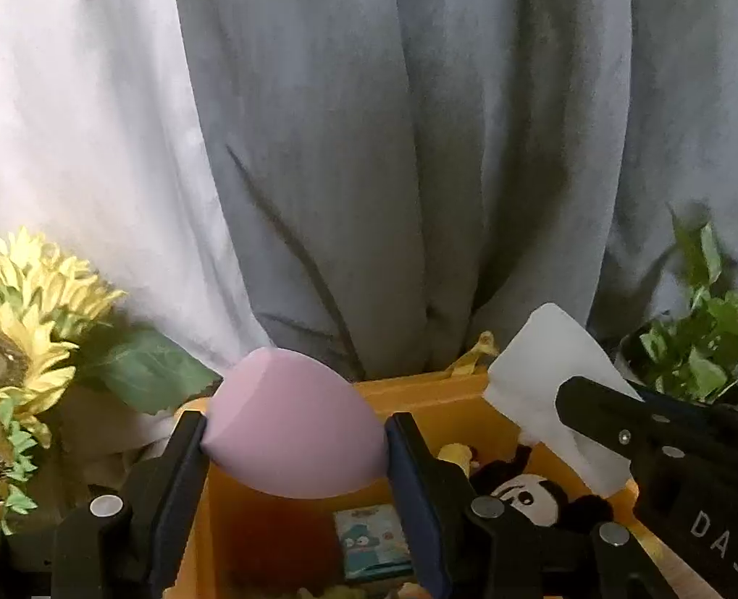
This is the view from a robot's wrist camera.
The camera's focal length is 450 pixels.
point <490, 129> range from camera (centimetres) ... 37.9
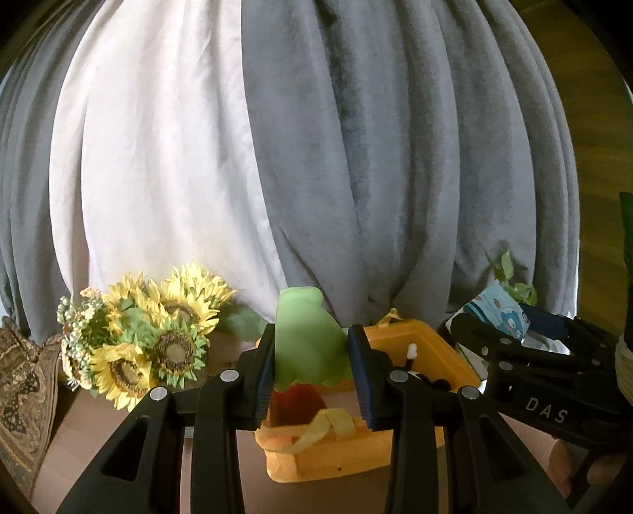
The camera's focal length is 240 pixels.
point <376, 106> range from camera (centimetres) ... 30.5
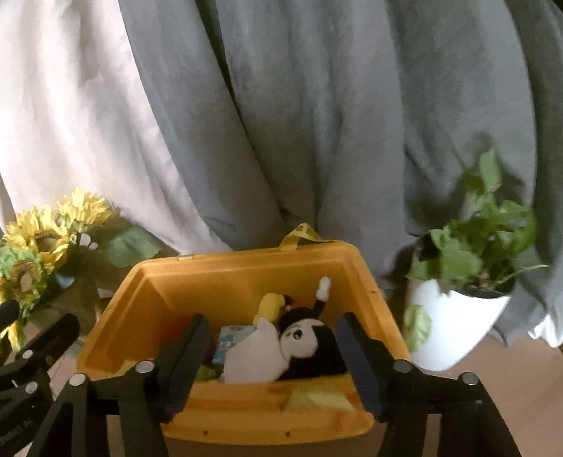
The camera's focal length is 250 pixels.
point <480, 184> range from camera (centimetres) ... 19.5
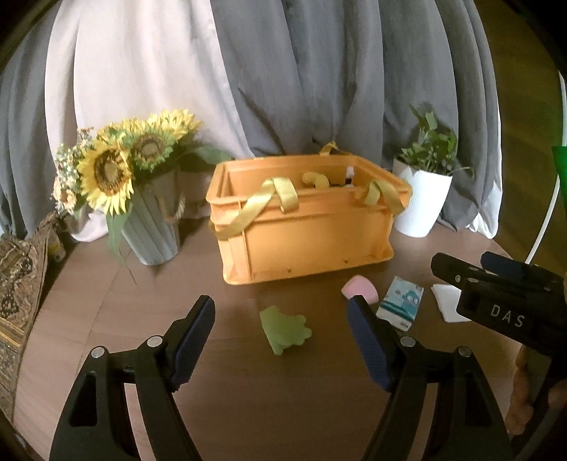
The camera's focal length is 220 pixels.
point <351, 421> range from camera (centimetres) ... 15.5
